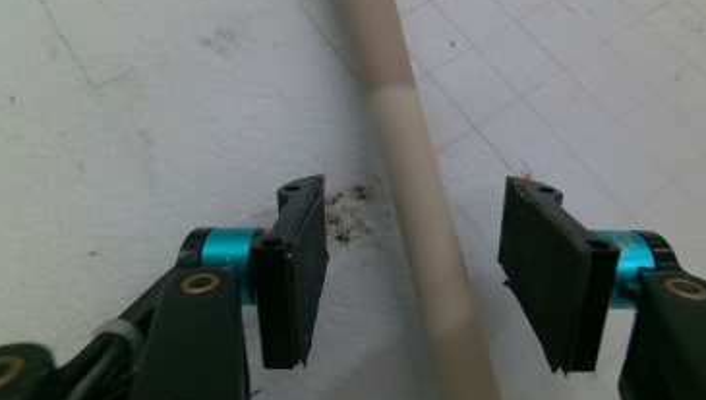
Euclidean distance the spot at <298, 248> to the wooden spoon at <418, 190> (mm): 50
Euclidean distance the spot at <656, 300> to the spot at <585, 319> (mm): 11
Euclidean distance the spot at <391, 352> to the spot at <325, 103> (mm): 75
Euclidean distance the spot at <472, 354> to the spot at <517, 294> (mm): 16
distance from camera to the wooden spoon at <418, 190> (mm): 113
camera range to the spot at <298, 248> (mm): 73
